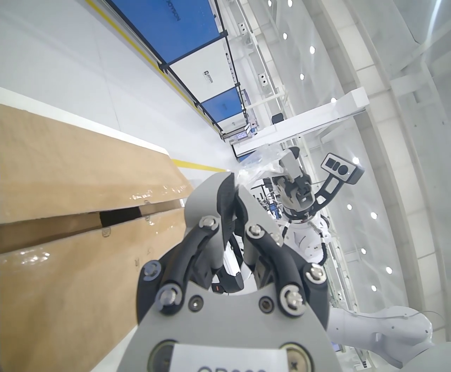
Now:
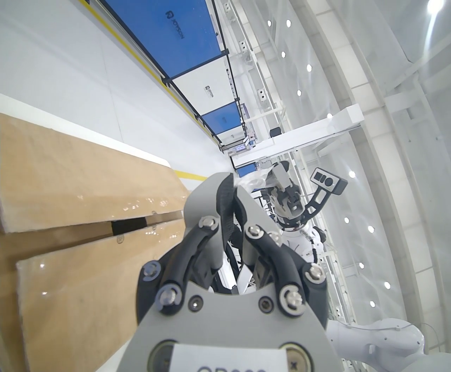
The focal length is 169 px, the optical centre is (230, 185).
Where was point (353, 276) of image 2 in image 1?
[355, 261]
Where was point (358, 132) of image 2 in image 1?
[363, 117]
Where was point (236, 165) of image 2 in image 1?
[238, 154]
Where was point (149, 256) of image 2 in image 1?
[144, 249]
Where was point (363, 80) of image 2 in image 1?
[368, 62]
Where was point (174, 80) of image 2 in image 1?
[171, 66]
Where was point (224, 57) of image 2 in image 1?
[223, 39]
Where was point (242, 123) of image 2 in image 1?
[243, 110]
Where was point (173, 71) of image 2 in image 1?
[170, 56]
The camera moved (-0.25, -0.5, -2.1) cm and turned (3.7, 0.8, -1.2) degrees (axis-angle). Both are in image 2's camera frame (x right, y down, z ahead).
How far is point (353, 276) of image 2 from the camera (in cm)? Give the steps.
In image 1: (355, 261)
Lens distortion: too large to triangulate
Estimated depth ≈ 619.5 cm
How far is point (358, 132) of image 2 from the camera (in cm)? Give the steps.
In image 1: (363, 117)
Lens distortion: too large to triangulate
Estimated depth ≈ 472.0 cm
